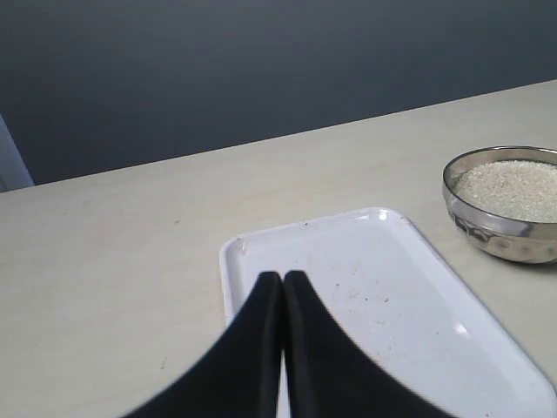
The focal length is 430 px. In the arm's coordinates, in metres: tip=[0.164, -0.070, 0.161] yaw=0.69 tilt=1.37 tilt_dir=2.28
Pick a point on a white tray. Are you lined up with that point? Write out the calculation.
White tray: pixel (410, 295)
Going straight down, the gripper lands: below the image
Error right in the image ≈ 0.097 m
Error up in the image ≈ 0.185 m
Image right, in the arm's axes = (cos(yaw), sin(yaw)) = (cos(0.69), sin(0.69)) = (0.771, 0.637)
Image up, in the arm's axes = (-sin(yaw), cos(yaw)) = (-0.637, 0.771)
Move = error right × image right + error up × image up = 0.097 × (0.771, 0.637) + 0.185 × (-0.637, 0.771) = (-0.043, 0.204) m
Goal = tip + move = (0.164, -0.070) + (-0.043, 0.204) = (0.121, 0.134) m
Distance to move = √((-0.043)² + 0.204²) = 0.208 m
Lined up (within 0.02 m)? 0.208 ≥ 0.02, so no
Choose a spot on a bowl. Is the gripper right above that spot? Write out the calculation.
Bowl: pixel (505, 205)
Going straight down, the gripper lands: below the image
Error right in the image ≈ 0.209 m
Error up in the image ≈ 0.271 m
Image right, in the arm's axes = (cos(yaw), sin(yaw)) = (cos(0.69), sin(0.69)) = (0.771, 0.637)
Image up, in the arm's axes = (-sin(yaw), cos(yaw)) = (-0.637, 0.771)
Move = error right × image right + error up × image up = 0.209 × (0.771, 0.637) + 0.271 × (-0.637, 0.771) = (-0.011, 0.342) m
Goal = tip + move = (0.164, -0.070) + (-0.011, 0.342) = (0.153, 0.272) m
Distance to move = √((-0.011)² + 0.342²) = 0.342 m
Lined up (within 0.02 m)? 0.342 ≥ 0.02, so no
